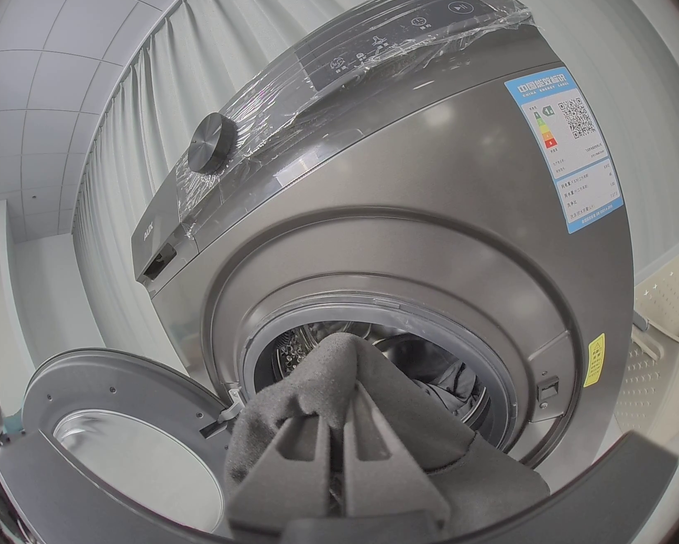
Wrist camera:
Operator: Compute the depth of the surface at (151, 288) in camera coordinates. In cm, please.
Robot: Close to 28.7 cm.
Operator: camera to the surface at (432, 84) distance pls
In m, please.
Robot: It's about 0.105 m away.
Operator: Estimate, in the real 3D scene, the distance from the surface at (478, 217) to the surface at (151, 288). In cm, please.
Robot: Around 44.4 cm, point to point.
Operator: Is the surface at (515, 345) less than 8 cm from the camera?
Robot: no
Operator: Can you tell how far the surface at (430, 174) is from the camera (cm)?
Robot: The surface at (430, 174) sits about 12.6 cm away.
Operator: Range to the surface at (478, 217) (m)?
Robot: Its depth is about 0.124 m.
